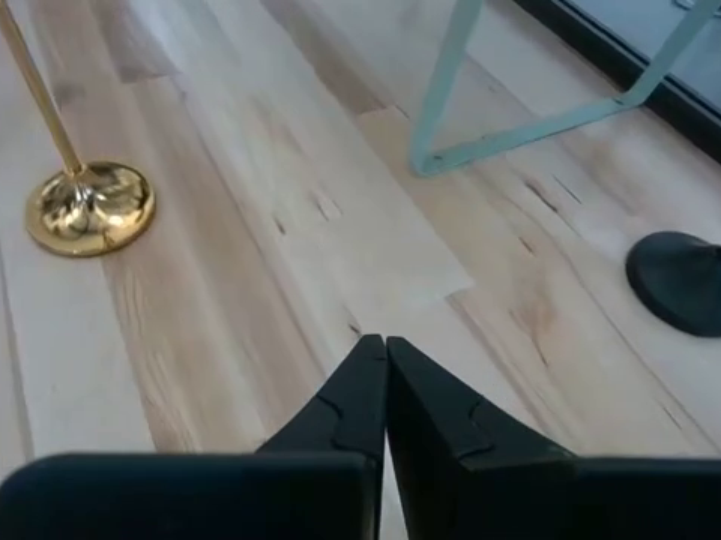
1. Of point x=259, y=438 and point x=463, y=419, which has the smaller depth?
Point x=463, y=419.
2. Is point x=521, y=402 in excess of 31 cm from the lens? Return a boolean.
False
3. How far apart are point x=509, y=419 and point x=463, y=419 in real space, point to point, in centimeters?
0.7 cm.
4. Estimate the camera's range to point x=509, y=419. Report lengths in centimeters.
6.9 cm.
